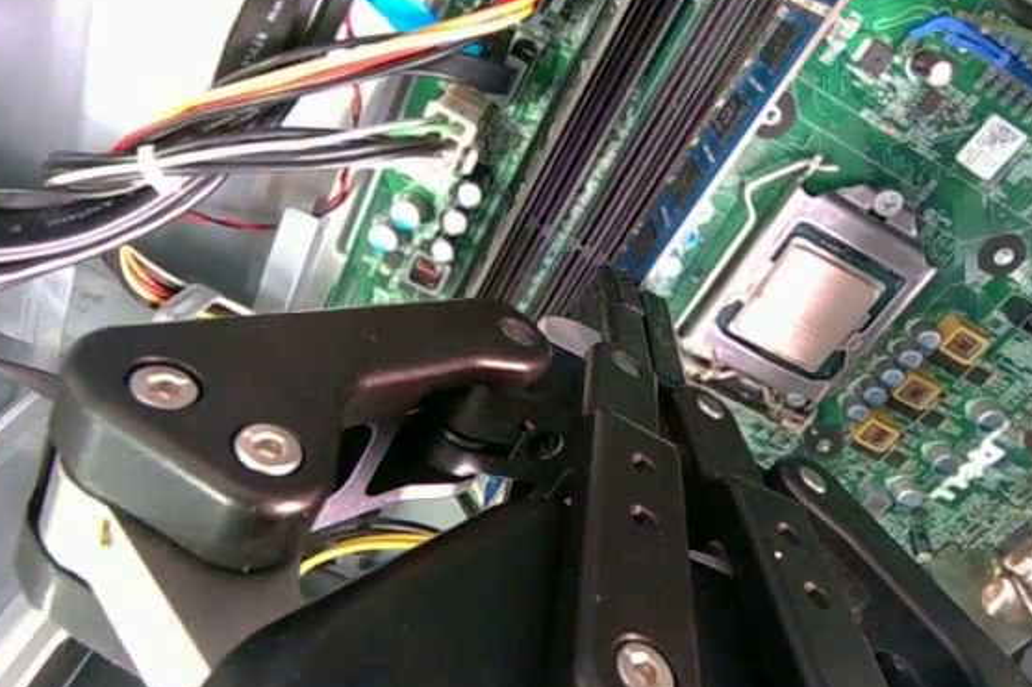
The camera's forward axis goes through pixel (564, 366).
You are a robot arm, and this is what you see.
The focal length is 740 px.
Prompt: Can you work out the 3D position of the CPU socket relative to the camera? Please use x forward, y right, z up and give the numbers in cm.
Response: 19.7, 6.7, 2.1

